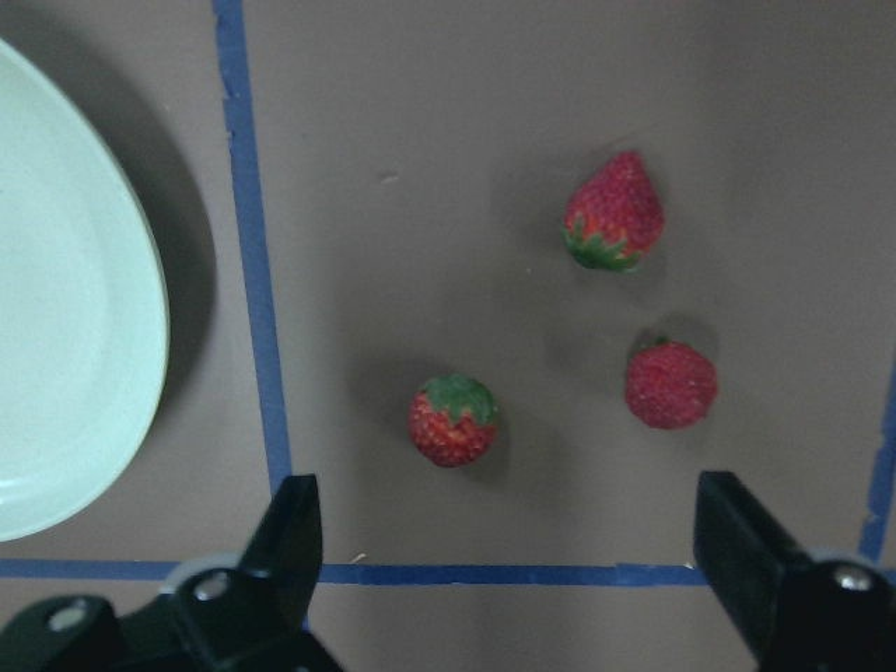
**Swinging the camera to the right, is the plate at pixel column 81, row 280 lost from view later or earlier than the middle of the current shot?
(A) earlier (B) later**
A

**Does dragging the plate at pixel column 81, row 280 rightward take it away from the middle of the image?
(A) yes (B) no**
B

